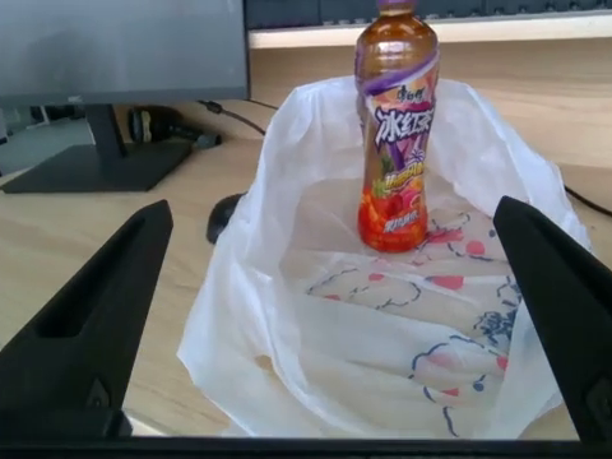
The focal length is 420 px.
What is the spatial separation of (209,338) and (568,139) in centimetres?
51.1

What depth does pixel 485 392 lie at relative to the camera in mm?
238

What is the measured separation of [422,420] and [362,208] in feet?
0.68

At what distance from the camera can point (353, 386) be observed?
241mm

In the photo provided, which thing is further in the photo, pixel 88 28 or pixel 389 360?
pixel 88 28

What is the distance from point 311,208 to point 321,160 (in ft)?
0.17

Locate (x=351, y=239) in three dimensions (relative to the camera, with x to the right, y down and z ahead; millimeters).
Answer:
(44, 10, 410)

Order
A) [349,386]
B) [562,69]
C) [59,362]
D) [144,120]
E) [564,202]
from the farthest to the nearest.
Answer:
[144,120], [562,69], [564,202], [349,386], [59,362]

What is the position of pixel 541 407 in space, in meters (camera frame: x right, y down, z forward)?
(0.124, 0.094, 0.219)

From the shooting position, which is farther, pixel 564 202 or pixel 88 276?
pixel 564 202

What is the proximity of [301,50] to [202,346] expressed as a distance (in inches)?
18.80

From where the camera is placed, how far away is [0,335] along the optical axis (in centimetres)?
31.5

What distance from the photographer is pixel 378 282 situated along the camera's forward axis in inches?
13.71

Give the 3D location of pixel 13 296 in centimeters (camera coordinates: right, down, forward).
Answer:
(-25.6, 5.9, 36.4)

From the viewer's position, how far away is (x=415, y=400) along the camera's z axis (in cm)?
23.5

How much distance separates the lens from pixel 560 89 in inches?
19.88

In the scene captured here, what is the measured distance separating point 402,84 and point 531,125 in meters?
0.31

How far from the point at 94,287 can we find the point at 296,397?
0.545 ft

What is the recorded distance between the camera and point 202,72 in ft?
1.80

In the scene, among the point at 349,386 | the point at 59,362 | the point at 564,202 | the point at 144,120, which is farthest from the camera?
the point at 144,120

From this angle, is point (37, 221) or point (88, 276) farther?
point (37, 221)

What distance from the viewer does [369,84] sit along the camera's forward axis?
0.33 m

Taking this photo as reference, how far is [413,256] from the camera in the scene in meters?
0.38
